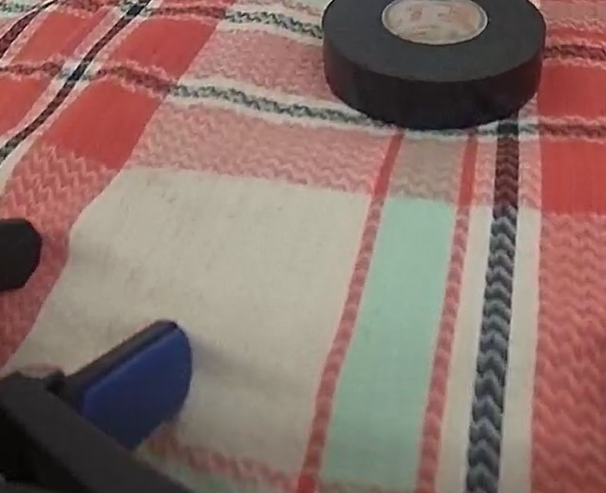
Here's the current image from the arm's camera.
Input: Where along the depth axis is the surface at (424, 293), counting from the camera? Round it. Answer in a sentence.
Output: The camera sees the surface at (424, 293) at a depth of 16 centimeters.
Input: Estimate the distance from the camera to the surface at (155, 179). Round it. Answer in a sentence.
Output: The photo places the surface at (155, 179) at a depth of 19 centimeters.
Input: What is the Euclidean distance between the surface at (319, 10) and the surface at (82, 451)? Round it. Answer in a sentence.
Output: Measured point to point, the surface at (319, 10) and the surface at (82, 451) are 21 centimeters apart.
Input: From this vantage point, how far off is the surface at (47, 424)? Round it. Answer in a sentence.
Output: The depth of the surface at (47, 424) is 8 centimeters.
